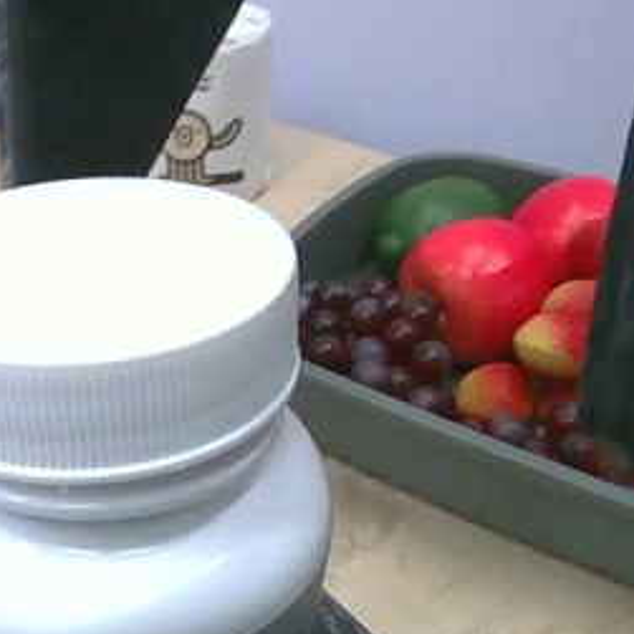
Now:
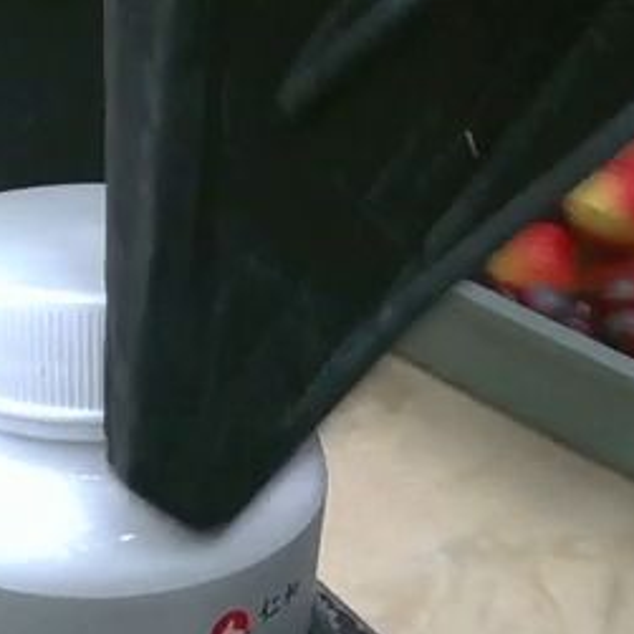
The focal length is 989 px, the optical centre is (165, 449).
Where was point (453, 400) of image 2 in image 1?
[438, 518]
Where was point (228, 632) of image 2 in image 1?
moved
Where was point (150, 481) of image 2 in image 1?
moved
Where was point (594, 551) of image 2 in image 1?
out of view
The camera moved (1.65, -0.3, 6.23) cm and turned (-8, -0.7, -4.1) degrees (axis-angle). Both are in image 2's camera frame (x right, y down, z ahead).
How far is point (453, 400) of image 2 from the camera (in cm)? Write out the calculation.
Match in image 1: (438, 518)
Lens distortion: small
Corrected for the turn = (438, 518) rotated by (8, 0.7, 4.1) degrees = (450, 400)
Shift in x = 450 − 453 = -3 px, too small to triangulate
Depth by eye ≈ 39.9 cm
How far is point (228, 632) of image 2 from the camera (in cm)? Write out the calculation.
Match in image 1: it moved, so can't triangulate
Depth by eye ≈ 9.7 cm
